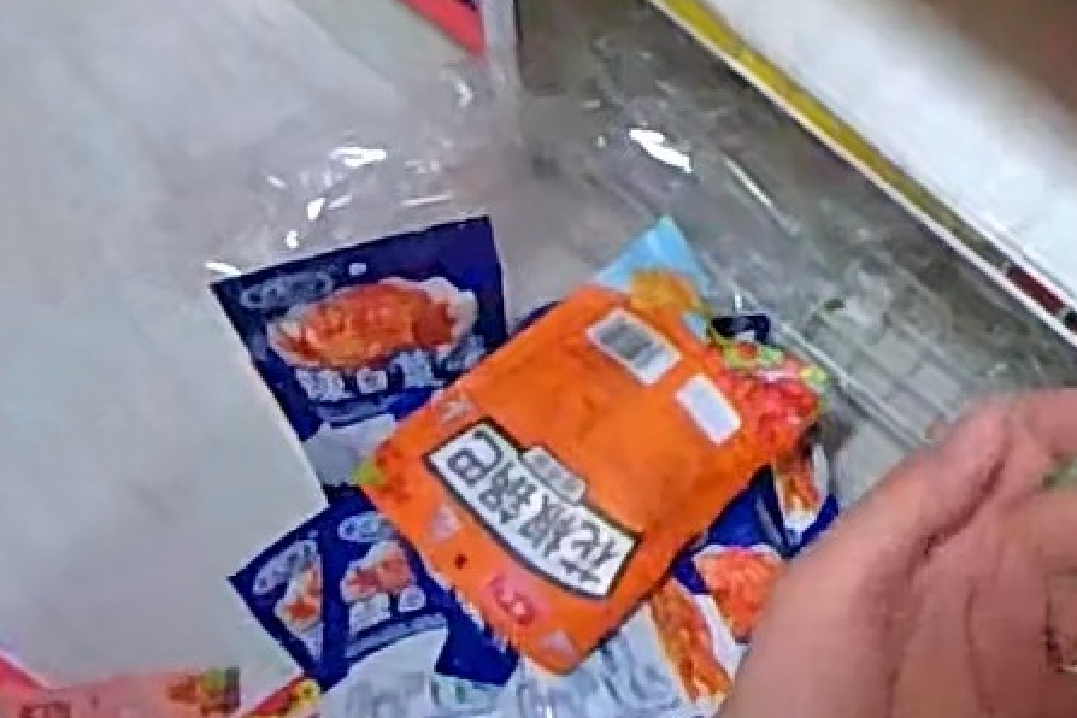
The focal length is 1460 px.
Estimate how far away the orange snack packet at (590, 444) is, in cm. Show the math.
Opposite edges: (474, 613), (757, 337)
Real span ≈ 20.6 cm
Span in the image = √((757 - 474)² + (613 - 337)²) = 395 px
Distance from the camera = focal length · real span / span in the image = 1460 · 20.6 / 395 = 76.1 cm
